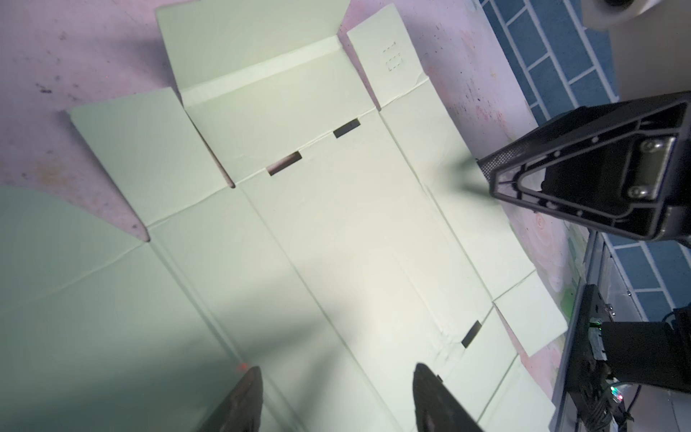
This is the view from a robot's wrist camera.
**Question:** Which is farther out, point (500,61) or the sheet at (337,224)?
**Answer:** point (500,61)

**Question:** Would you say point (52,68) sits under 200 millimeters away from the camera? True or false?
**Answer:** true

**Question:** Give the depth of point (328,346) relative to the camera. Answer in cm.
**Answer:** 12.0

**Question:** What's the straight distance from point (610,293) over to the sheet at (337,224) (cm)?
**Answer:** 55.2

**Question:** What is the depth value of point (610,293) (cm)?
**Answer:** 41.3

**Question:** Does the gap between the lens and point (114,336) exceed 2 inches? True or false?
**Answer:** true

